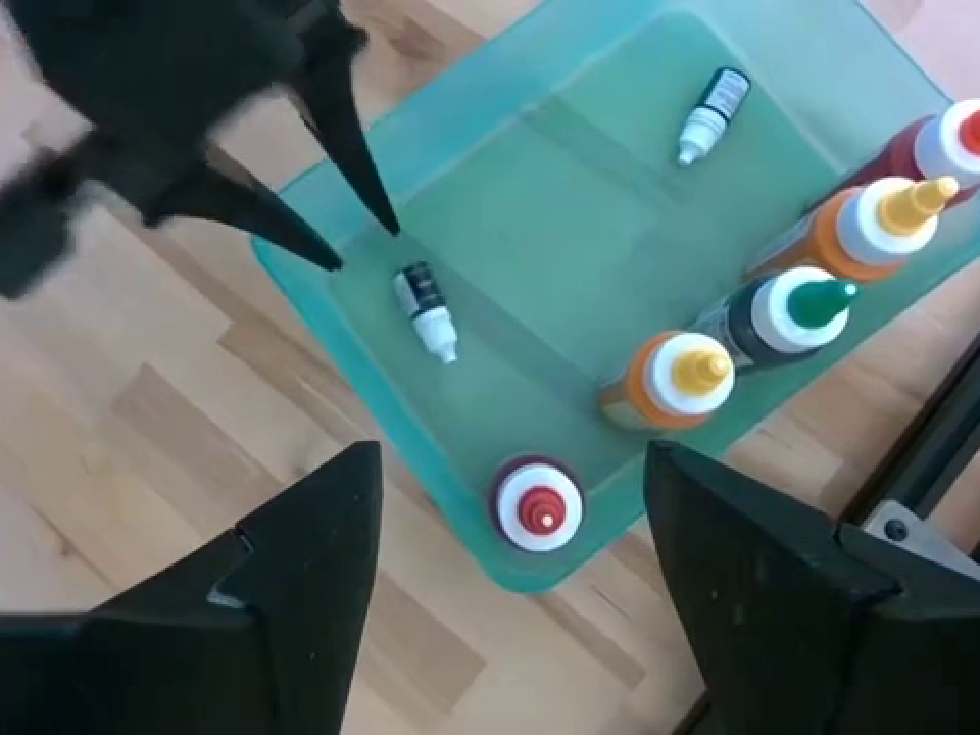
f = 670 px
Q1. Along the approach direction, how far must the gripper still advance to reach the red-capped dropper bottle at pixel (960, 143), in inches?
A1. Estimated 5.6 in.

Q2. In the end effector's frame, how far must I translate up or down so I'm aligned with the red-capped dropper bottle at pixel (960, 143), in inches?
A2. The gripper should go 1.8 in up.

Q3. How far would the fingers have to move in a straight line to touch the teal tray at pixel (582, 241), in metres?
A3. Approximately 0.234 m.

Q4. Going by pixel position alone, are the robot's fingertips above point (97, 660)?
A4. Yes.

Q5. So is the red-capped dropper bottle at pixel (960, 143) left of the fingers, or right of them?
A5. That's right.

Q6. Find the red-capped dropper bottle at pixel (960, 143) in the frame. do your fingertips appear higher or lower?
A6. In the frame, the fingertips appear lower than the red-capped dropper bottle at pixel (960, 143).

